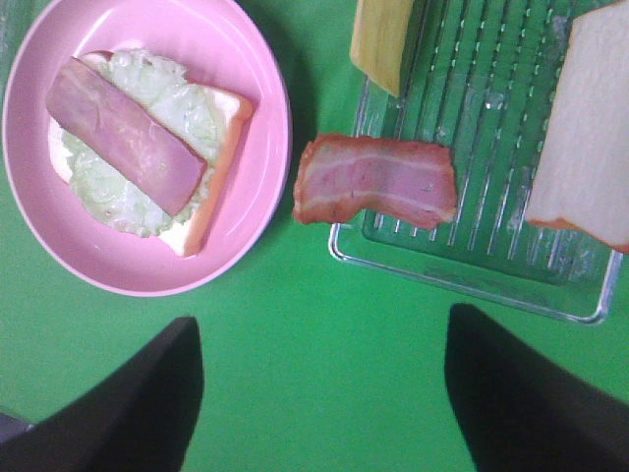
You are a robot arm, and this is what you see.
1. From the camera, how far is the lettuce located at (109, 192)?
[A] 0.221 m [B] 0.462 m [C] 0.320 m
C
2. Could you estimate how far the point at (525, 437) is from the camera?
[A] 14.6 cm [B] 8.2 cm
B
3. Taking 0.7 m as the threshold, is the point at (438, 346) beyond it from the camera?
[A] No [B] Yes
A
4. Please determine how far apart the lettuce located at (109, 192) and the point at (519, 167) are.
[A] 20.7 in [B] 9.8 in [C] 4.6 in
B
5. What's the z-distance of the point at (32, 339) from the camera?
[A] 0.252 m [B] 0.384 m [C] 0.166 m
B
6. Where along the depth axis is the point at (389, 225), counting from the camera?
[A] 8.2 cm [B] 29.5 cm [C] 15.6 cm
B
